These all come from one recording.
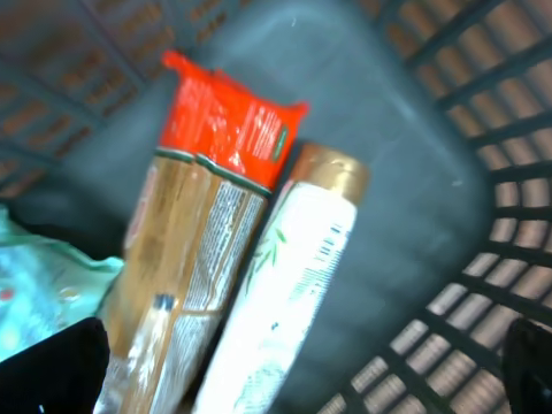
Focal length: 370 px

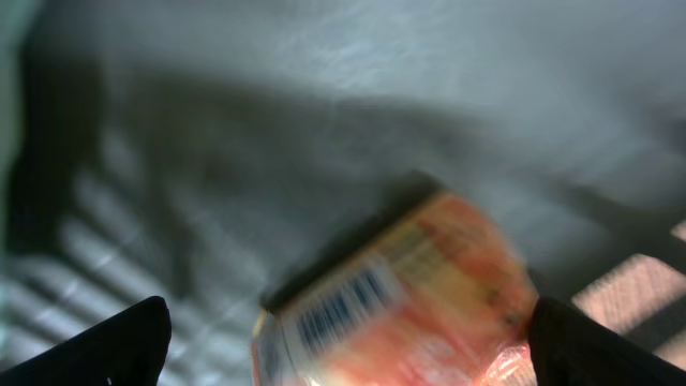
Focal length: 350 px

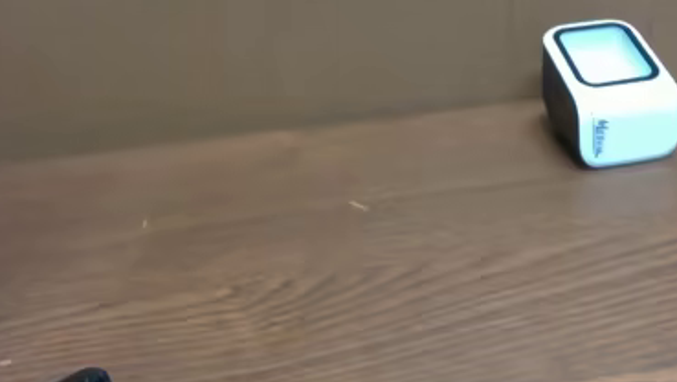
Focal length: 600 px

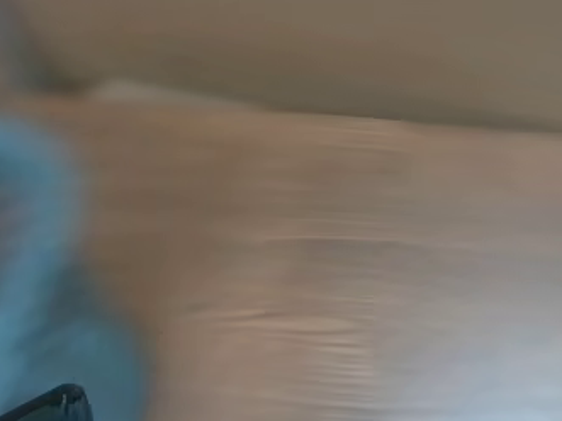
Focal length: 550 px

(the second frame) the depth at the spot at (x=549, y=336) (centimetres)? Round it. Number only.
8
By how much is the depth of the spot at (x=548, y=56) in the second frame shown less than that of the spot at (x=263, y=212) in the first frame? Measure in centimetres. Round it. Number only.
15
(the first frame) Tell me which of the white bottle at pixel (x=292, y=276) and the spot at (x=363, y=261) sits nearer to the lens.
white bottle at pixel (x=292, y=276)
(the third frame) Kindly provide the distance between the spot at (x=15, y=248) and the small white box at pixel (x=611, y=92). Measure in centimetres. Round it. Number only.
49
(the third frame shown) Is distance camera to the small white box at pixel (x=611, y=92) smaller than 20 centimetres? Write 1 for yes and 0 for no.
0
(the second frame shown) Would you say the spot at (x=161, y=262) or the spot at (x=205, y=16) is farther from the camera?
spot at (x=161, y=262)
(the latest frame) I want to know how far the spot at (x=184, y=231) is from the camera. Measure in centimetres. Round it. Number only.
62
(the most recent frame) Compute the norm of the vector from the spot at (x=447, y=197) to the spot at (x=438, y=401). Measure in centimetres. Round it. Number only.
22
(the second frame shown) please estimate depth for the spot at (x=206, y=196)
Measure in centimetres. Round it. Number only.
10
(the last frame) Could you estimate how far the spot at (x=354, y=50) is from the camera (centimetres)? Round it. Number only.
62
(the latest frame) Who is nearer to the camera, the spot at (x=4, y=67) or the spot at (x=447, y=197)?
spot at (x=447, y=197)
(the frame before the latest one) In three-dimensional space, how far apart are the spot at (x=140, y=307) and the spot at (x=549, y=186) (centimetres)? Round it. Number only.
31
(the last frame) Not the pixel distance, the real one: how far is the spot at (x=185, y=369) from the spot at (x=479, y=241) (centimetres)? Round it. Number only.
32
